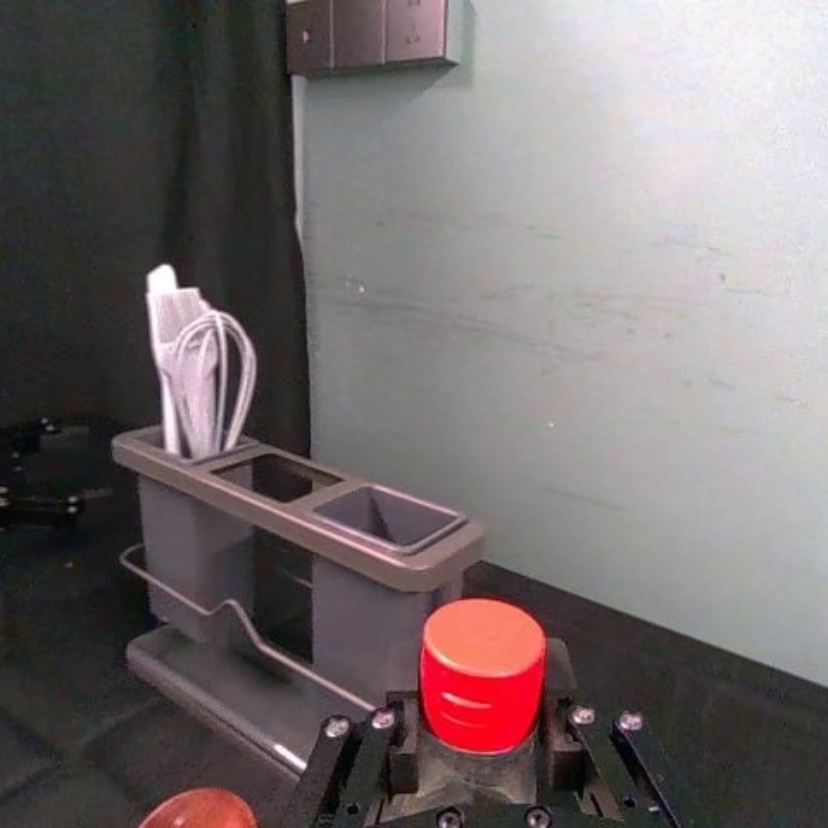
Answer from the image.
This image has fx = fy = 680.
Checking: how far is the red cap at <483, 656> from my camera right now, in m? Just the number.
0.126

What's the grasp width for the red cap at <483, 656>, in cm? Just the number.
2.3

